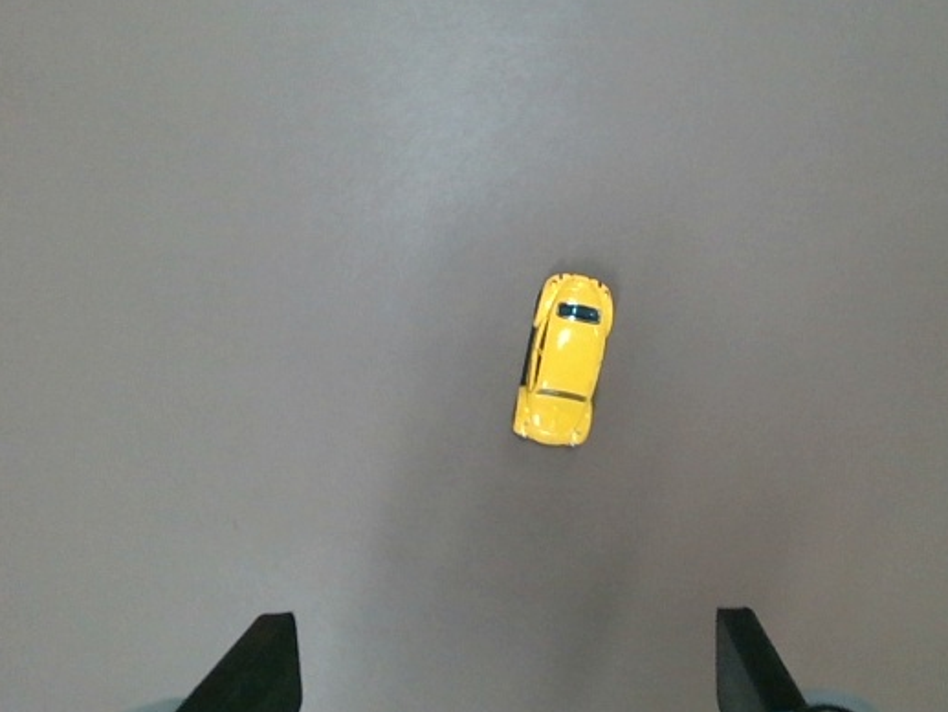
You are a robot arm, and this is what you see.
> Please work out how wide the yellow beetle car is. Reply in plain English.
Somewhere near 4.6 cm.
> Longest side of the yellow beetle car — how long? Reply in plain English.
Maybe 10.5 cm.
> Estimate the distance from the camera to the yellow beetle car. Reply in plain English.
Around 42.1 cm.
